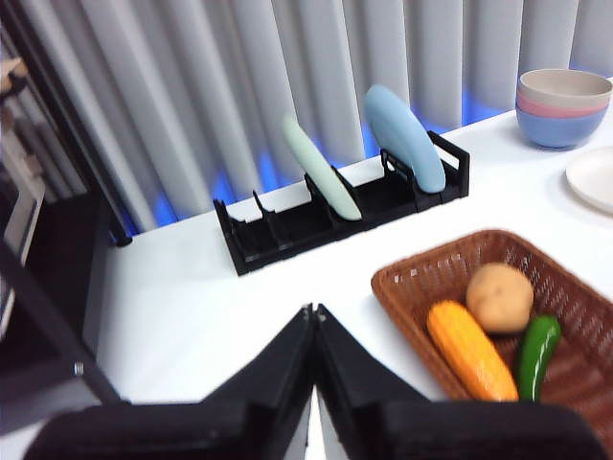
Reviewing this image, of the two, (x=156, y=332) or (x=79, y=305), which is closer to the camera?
(x=79, y=305)

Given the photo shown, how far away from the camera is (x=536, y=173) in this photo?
743 mm

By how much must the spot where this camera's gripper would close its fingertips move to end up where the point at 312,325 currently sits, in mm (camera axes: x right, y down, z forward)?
(0, -2, -21)

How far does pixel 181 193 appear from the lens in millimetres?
808

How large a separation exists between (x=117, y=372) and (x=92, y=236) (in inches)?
7.60

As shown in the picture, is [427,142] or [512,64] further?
[512,64]

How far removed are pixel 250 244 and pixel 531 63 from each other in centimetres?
73.8

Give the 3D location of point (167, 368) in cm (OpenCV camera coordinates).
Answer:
(-18.1, 17.0, 53.9)

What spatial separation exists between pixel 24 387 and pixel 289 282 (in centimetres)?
33.0

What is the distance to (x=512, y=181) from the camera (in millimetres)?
737

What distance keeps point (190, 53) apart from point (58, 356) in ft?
1.627

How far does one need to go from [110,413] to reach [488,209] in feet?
2.309

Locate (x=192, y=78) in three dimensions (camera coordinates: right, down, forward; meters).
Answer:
(-0.204, -0.255, 0.730)

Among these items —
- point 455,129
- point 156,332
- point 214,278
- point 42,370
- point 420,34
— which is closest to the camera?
point 42,370

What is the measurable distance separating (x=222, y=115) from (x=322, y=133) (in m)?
0.213

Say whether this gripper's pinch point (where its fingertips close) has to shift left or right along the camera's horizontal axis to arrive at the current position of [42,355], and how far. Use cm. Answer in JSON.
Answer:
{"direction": "left", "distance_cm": 26.6}

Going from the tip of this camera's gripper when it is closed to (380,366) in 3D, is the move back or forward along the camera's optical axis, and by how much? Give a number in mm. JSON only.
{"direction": "back", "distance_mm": 41}

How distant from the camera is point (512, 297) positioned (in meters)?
0.445

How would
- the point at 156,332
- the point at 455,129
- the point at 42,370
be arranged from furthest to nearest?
1. the point at 455,129
2. the point at 156,332
3. the point at 42,370

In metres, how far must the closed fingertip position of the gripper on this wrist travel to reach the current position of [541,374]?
0.362

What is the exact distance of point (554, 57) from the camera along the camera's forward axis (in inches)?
36.97

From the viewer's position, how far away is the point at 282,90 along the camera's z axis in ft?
2.538

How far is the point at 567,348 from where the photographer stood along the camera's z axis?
0.455m

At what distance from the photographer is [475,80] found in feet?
3.066

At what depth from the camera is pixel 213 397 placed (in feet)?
0.264

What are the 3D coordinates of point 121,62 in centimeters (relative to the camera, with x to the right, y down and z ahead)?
(-29.4, -25.7, 66.8)

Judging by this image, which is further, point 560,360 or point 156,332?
point 156,332
